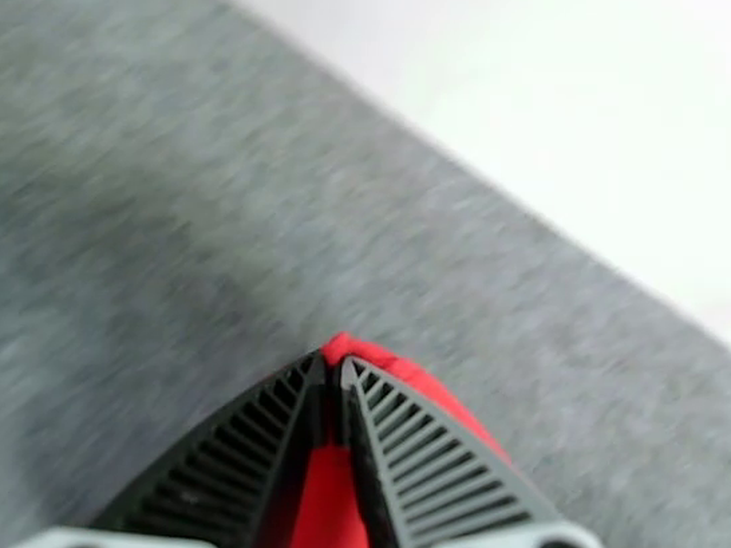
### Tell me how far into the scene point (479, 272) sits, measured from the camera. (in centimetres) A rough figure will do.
Its depth is about 29 cm.

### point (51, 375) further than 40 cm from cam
nope

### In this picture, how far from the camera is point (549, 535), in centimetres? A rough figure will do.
Its depth is about 8 cm.

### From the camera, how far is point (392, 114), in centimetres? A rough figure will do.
Looks like 31 cm.

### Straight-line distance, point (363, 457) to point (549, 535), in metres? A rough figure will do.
Looks like 0.04 m.

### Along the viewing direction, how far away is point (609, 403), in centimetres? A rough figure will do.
It's about 28 cm away.

